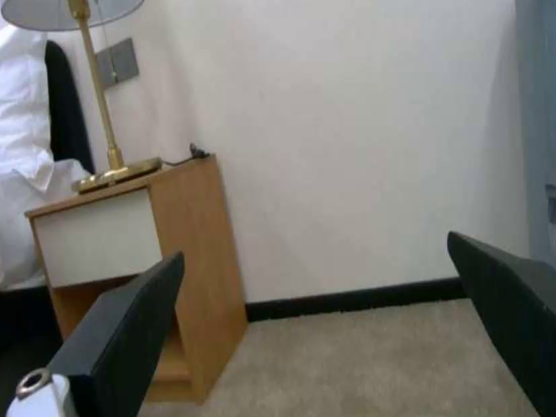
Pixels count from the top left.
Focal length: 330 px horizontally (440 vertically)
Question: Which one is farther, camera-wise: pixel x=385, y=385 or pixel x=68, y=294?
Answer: pixel x=68, y=294

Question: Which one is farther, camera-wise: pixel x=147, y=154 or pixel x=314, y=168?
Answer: pixel x=147, y=154

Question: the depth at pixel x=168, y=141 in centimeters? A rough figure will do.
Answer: 110

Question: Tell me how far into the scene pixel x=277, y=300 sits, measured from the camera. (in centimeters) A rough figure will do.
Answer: 108

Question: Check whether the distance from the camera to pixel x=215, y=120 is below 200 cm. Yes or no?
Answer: yes

